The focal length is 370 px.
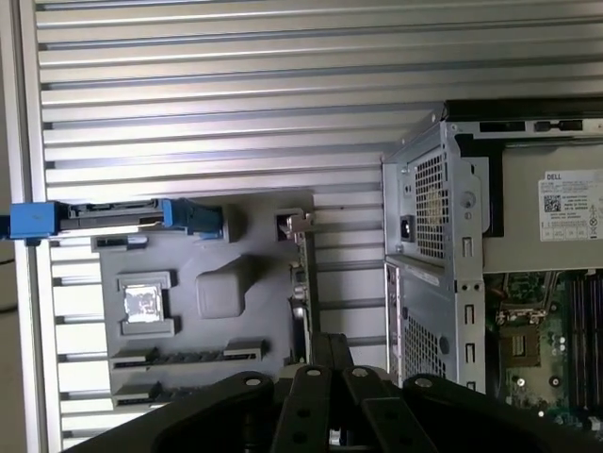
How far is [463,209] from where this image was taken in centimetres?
20.8

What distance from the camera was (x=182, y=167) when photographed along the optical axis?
37.6 cm

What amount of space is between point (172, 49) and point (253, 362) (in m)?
0.32

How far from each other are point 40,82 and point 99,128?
0.08m

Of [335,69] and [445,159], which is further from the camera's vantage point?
[335,69]

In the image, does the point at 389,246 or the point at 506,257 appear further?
the point at 389,246

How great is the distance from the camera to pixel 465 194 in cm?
20.8

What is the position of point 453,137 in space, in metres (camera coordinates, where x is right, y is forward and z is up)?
(0.086, 0.211, 0.053)

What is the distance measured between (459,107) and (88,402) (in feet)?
1.42

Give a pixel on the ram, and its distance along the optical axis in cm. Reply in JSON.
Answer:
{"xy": [189, 355], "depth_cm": 36.7}

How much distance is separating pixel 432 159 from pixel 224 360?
257 millimetres

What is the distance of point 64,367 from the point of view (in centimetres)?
38.0

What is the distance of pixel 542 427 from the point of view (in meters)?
0.08

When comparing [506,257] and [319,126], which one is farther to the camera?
[319,126]

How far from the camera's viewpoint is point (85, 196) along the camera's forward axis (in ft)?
1.24

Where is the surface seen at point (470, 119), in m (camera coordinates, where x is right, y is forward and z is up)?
(0.096, 0.211, 0.063)

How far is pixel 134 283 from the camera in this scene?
36.2cm

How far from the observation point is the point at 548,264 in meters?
0.23
